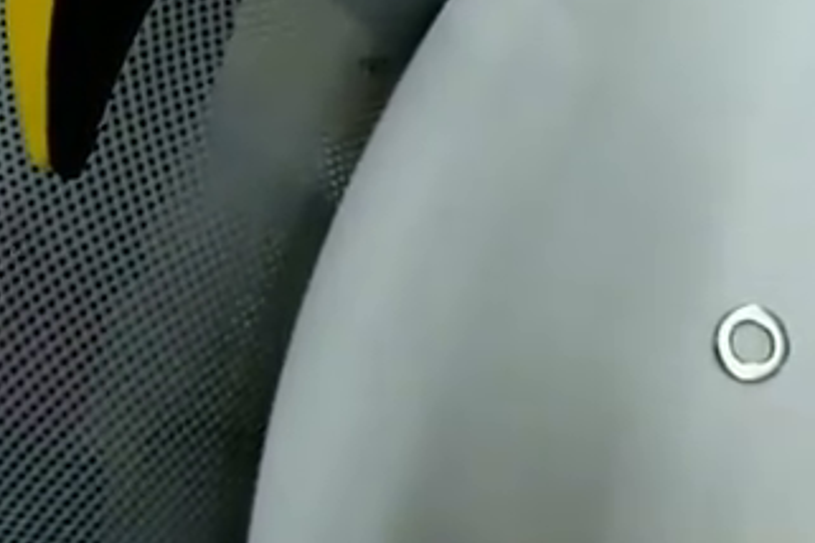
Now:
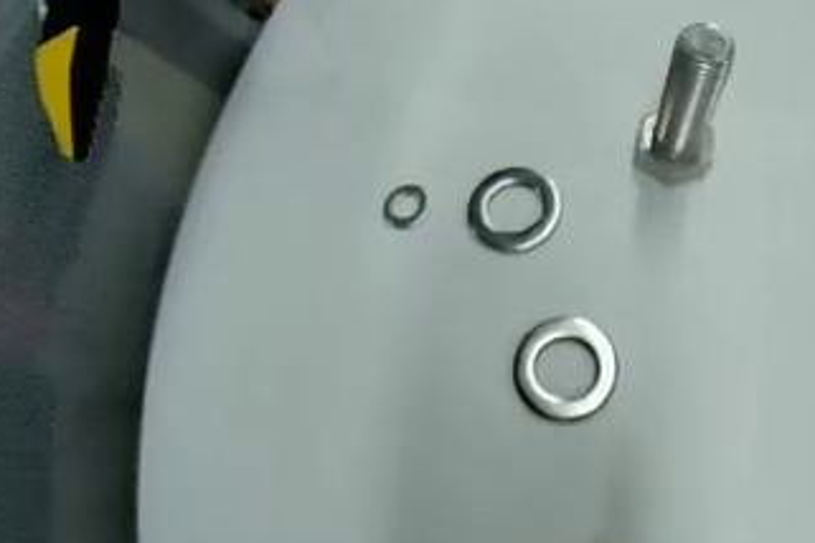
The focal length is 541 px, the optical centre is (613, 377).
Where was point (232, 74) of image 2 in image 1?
[420, 16]
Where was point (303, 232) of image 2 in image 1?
[564, 336]
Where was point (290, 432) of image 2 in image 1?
out of view
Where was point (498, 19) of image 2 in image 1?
out of view
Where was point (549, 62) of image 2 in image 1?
out of view
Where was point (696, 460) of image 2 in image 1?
out of view
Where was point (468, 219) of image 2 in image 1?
out of view
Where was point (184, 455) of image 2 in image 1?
out of view
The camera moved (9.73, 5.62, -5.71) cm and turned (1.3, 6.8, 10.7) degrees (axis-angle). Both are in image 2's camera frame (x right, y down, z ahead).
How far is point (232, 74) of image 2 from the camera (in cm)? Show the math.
Match in image 1: (420, 16)
Lens distortion: too large to triangulate
Depth by eye ~ 20.9 cm
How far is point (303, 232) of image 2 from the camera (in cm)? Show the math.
Match in image 1: (564, 336)
Lens distortion: too large to triangulate
Depth by eye ~ 18.9 cm
